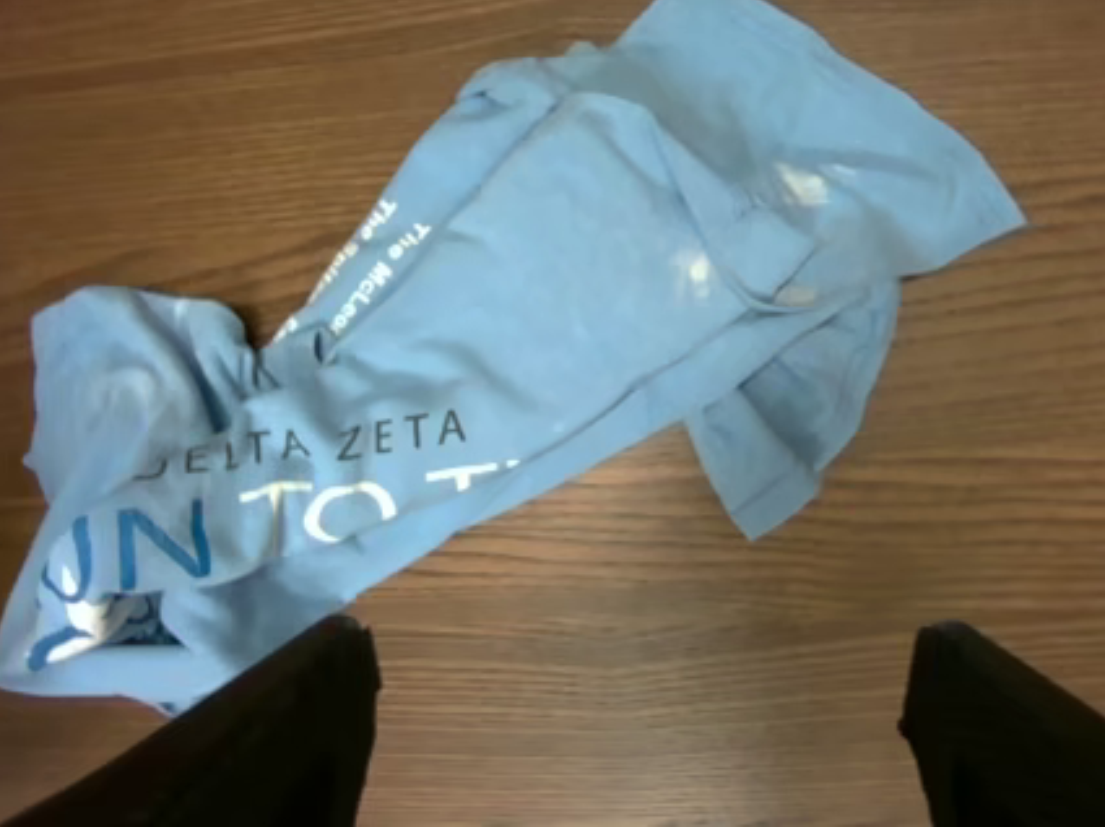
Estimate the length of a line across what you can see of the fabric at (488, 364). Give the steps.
True span ≈ 44.9 cm
Opposite edges: (15, 592), (959, 138)
Span in pixels = √((959 - 15)² + (592 - 138)²) = 1047 px
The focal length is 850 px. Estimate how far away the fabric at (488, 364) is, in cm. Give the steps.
Distance = focal length × true span / span in pixels = 850 × 44.9 / 1047 = 36.5 cm
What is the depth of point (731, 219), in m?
0.352
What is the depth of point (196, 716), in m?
0.069
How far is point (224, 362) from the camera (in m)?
0.391
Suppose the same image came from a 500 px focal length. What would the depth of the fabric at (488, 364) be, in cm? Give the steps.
Distance = focal length × true span / span in pixels = 500 × 44.9 / 1047 = 21.4 cm
